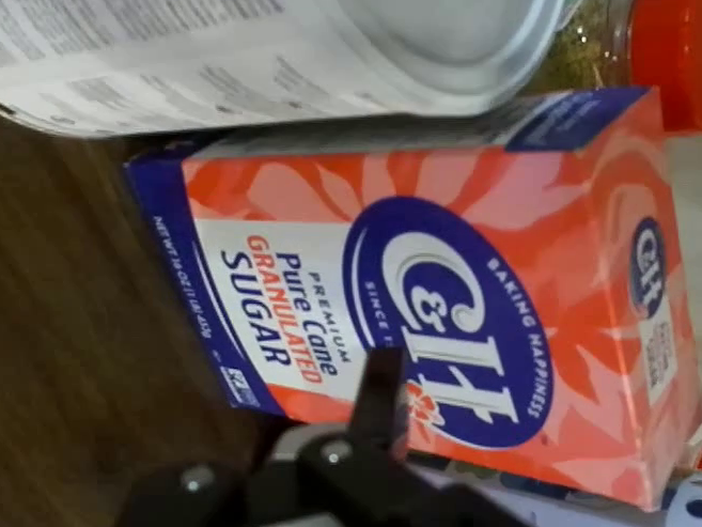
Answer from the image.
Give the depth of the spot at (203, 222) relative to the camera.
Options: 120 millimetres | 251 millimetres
251 millimetres
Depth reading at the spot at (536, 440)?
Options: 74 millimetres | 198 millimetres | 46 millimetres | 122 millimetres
198 millimetres
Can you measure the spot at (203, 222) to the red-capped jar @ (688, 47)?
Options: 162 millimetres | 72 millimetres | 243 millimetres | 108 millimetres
162 millimetres
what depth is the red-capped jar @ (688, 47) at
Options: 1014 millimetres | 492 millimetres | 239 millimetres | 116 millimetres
239 millimetres
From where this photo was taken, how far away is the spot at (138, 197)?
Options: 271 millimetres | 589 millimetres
271 millimetres
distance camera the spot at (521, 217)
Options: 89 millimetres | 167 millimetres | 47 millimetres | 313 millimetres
167 millimetres
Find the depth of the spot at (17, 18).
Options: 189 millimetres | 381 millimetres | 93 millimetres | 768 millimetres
189 millimetres
